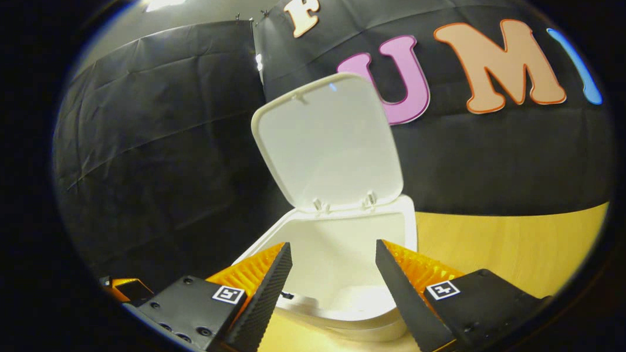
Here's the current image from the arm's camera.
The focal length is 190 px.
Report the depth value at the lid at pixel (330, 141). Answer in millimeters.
around 238 mm

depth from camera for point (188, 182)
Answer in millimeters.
around 782 mm

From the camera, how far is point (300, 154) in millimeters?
around 266 mm

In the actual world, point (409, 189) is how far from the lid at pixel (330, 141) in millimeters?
around 562 mm

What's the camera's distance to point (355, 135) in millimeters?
around 220 mm

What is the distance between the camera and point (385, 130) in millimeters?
around 203 mm

